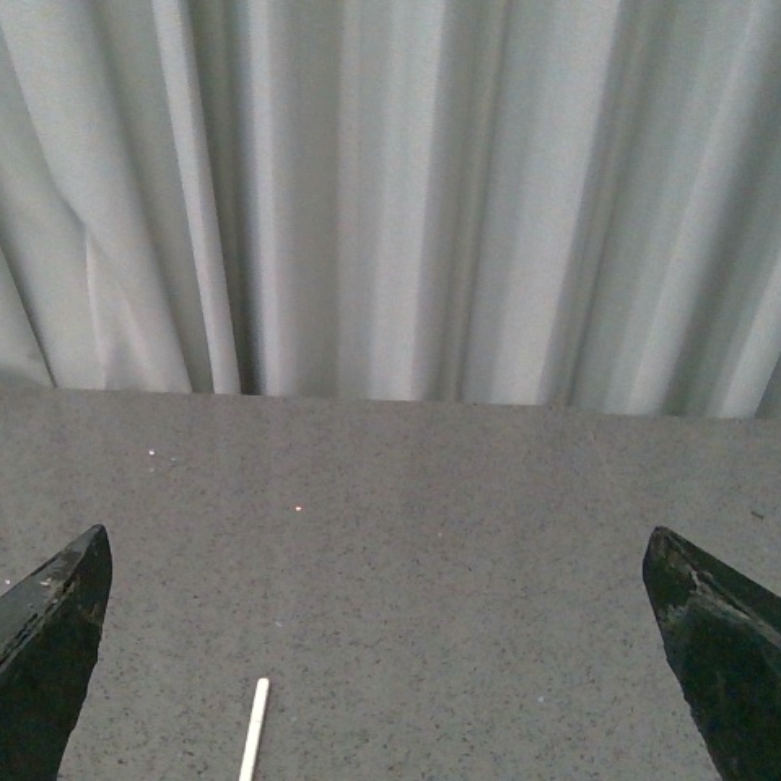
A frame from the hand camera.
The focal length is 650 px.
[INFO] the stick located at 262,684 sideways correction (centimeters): 3.8 to the left
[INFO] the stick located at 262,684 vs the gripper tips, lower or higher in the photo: lower
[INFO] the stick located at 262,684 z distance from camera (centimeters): 39.4
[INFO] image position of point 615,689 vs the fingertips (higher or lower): lower
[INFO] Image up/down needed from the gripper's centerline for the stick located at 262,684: down
